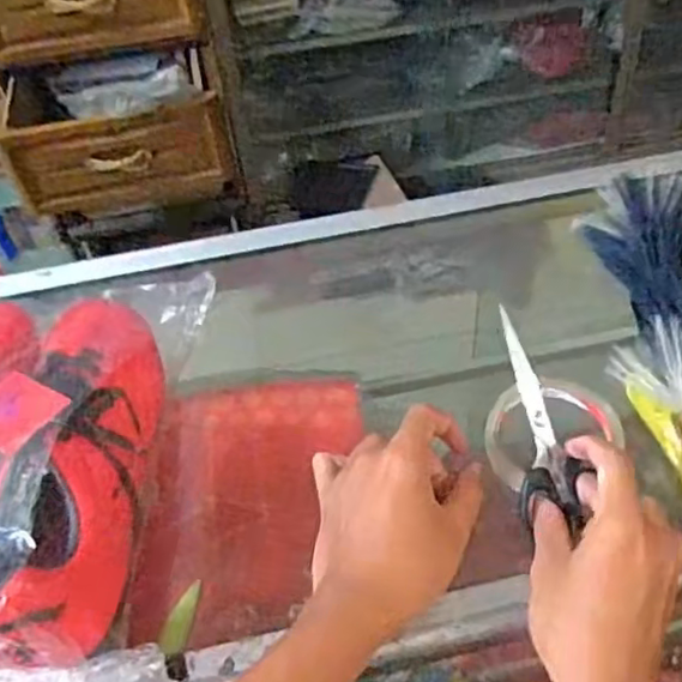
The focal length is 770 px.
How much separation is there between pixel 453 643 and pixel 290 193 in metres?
1.526

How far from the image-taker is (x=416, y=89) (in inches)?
72.18

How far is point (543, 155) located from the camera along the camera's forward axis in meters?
1.973

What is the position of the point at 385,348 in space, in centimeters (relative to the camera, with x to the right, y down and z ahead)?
(11.6, 1.8, 198.9)

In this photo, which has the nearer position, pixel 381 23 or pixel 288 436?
pixel 288 436

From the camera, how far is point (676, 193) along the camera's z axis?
589mm

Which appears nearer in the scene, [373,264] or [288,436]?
[288,436]

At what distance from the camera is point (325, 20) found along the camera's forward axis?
170.1 centimetres

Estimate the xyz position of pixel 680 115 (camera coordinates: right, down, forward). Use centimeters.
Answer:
(87.3, -58.0, 195.2)

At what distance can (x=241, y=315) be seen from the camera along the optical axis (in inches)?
76.69

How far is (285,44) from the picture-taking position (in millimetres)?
1699

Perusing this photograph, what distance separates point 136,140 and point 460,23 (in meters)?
0.803

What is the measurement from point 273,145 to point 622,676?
5.149 feet

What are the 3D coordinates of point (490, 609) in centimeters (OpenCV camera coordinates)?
(9.1, 16.2, 46.3)

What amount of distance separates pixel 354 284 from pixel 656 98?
89.5 cm

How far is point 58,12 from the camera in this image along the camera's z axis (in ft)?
4.742

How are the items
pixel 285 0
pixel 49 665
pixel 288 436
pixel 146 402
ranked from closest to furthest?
pixel 49 665 < pixel 146 402 < pixel 288 436 < pixel 285 0

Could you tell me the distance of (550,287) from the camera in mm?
1944

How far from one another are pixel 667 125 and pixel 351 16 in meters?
0.864

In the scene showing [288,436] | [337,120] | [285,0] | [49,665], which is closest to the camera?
[49,665]

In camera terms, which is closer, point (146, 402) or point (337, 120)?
point (146, 402)

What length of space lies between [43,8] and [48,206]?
14.24 inches

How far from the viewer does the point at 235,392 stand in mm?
755
